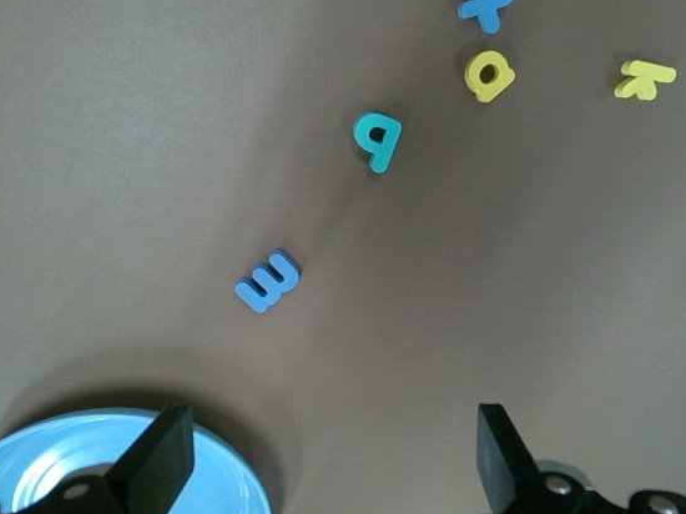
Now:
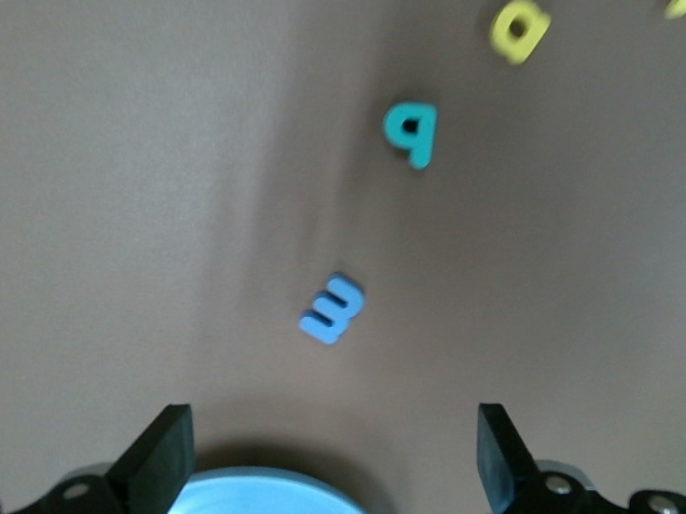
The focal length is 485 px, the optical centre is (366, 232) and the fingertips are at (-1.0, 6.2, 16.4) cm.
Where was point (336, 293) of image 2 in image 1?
[276, 268]
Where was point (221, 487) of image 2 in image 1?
[117, 427]
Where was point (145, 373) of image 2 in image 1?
[73, 303]
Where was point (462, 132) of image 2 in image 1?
[421, 151]
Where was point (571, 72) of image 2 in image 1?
[526, 123]
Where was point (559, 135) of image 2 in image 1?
[505, 173]
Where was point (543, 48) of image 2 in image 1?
[507, 95]
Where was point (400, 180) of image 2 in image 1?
[358, 179]
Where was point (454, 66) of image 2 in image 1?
[428, 91]
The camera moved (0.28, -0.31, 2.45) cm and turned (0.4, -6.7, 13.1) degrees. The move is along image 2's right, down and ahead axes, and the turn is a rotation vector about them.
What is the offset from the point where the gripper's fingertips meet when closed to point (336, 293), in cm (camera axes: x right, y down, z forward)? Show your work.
In image 1: (276, 268)
Lens distortion: small
Corrected for the turn = (276, 268) rotated by (-0.4, 6.7, -13.1) degrees = (344, 284)
Disparity in y = 284 - 293 = -9 px, too small to triangulate
Estimated depth: about 26.7 cm
Right of the camera = (x - centre x) * depth / focal length = (336 - 366) * 26.7 / 485 = -1.7 cm
Down from the camera = (y - centre y) * depth / focal length = (293 - 232) * 26.7 / 485 = 3.4 cm
From the fingertips = (right, down, depth) - fingertips = (-1.7, 3.4, 26.7) - (-1.0, 6.2, 16.4) = (-0.7, -2.8, 10.3) cm
Between the fingers? no
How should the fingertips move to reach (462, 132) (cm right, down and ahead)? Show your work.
In image 1: (421, 151)
Lens distortion: small
Corrected for the turn = (421, 151) rotated by (-0.4, 6.7, -13.1) degrees = (459, 136)
Disparity in y = 136 - 132 = 4 px, too small to triangulate
Estimated depth: about 25.5 cm
Right of the camera = (x - centre x) * depth / focal length = (462 - 366) * 25.5 / 485 = 5.0 cm
Down from the camera = (y - centre y) * depth / focal length = (132 - 232) * 25.5 / 485 = -5.3 cm
From the fingertips = (right, down, depth) - fingertips = (5.0, -5.3, 25.5) - (-1.0, 6.2, 16.4) = (6.0, -11.5, 9.1) cm
Between the fingers? no
